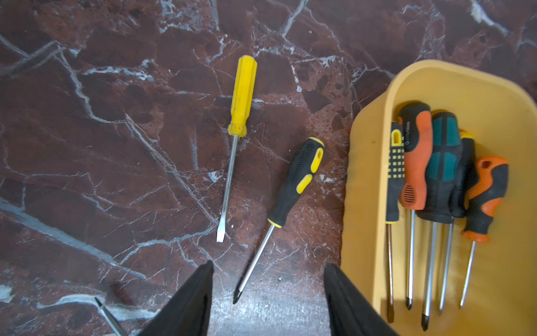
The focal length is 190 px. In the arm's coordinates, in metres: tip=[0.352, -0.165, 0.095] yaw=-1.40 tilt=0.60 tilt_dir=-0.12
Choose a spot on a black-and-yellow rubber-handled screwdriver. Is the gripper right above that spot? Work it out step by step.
Black-and-yellow rubber-handled screwdriver: pixel (301, 172)
Where the gripper would land: (249, 233)
Error right in the image: about 0.043 m
Error up in the image: about 0.054 m
Image right, in the arm's axes = (cos(yaw), sin(yaw)) = (cos(-1.40), sin(-1.40)) = (0.170, -0.985)
Image up, in the arm's axes = (-sin(yaw), cos(yaw)) = (0.985, 0.170)
Move = error right * image right + error up * image up = 0.043 * (0.170, -0.985) + 0.054 * (0.985, 0.170) = (0.060, -0.033) m
New position = tip + move = (0.352, -0.165) + (0.060, -0.033) = (0.412, -0.198) m
Distance to move = sqrt(0.060^2 + (-0.033)^2) = 0.068 m
Lined up (within 0.02 m)? 0.068 >= 0.02, so no
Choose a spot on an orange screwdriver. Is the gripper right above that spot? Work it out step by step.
Orange screwdriver: pixel (414, 114)
Where the gripper would land: (249, 233)
Error right in the image: about 0.160 m
Error up in the image: about 0.107 m
Image right, in the arm's axes = (cos(yaw), sin(yaw)) = (cos(-1.40), sin(-1.40)) = (0.170, -0.985)
Image up, in the arm's axes = (-sin(yaw), cos(yaw)) = (0.985, 0.170)
Move = error right * image right + error up * image up = 0.160 * (0.170, -0.985) + 0.107 * (0.985, 0.170) = (0.133, -0.139) m
New position = tip + move = (0.352, -0.165) + (0.133, -0.139) = (0.485, -0.304) m
Distance to move = sqrt(0.133^2 + (-0.139)^2) = 0.192 m
Lined up (within 0.02 m)? 0.192 >= 0.02, so no
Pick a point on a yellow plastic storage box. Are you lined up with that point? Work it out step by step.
Yellow plastic storage box: pixel (450, 86)
Where the gripper would land: (249, 233)
Error right in the image: about 0.177 m
Error up in the image: about 0.126 m
Image right, in the arm's axes = (cos(yaw), sin(yaw)) = (cos(-1.40), sin(-1.40)) = (0.170, -0.985)
Image up, in the arm's axes = (-sin(yaw), cos(yaw)) = (0.985, 0.170)
Move = error right * image right + error up * image up = 0.177 * (0.170, -0.985) + 0.126 * (0.985, 0.170) = (0.154, -0.153) m
New position = tip + move = (0.352, -0.165) + (0.154, -0.153) = (0.506, -0.318) m
Distance to move = sqrt(0.154^2 + (-0.153)^2) = 0.217 m
Lined up (within 0.02 m)? 0.217 >= 0.02, so no
